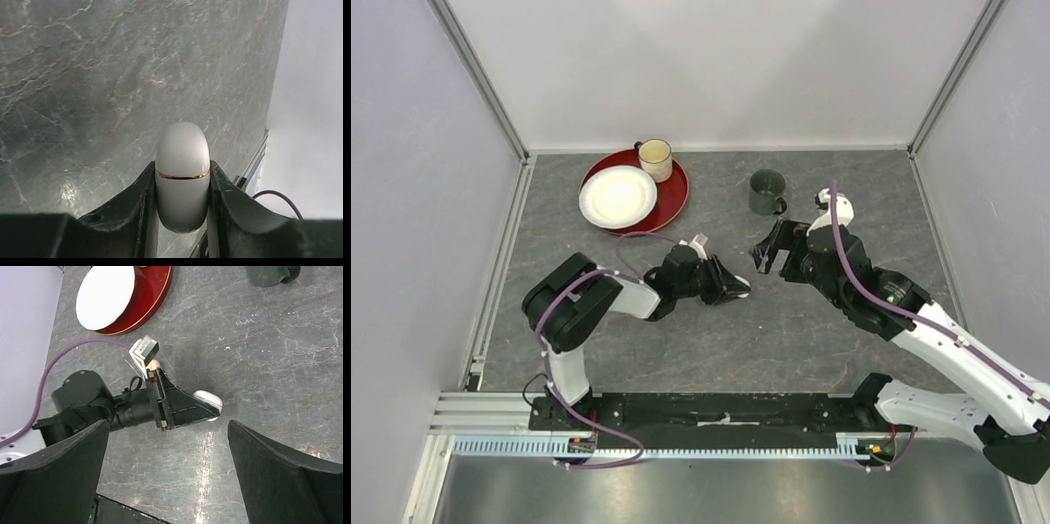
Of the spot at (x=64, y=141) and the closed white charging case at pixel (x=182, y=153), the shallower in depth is the closed white charging case at pixel (x=182, y=153).
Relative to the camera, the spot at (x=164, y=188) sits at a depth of 10.7 cm.
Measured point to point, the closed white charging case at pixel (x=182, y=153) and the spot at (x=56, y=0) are 7.7 cm apart.
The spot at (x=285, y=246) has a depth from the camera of 3.9 cm.
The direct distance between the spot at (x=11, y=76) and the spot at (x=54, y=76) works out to 1.8 cm.
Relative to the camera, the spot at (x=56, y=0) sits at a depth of 10.7 cm.
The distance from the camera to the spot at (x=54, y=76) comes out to 11.4 cm.
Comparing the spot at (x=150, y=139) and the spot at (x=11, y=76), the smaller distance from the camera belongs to the spot at (x=11, y=76).
